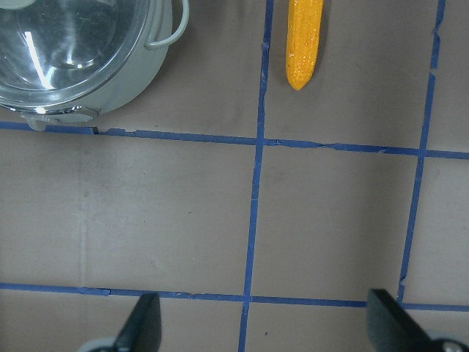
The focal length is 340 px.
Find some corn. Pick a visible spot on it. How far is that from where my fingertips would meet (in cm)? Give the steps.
Where the fingertips would meet: at (261, 301), depth ~ 16.0 cm
Corn: at (305, 12), depth ~ 42.2 cm
Forward = object depth - fingertip depth = 42.2 - 16.0 = 26.2 cm
Right of the fingertips ~ 7.2 cm
Down from the fingertips ~ -26.1 cm
Total distance = sqrt(forward**2 + right**2 + down**2) = sqrt(26.2**2 + 7.2**2 + (-26.1)**2) = 37.7 cm
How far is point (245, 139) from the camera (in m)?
0.479
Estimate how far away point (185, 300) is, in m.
0.510
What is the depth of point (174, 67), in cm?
46.2
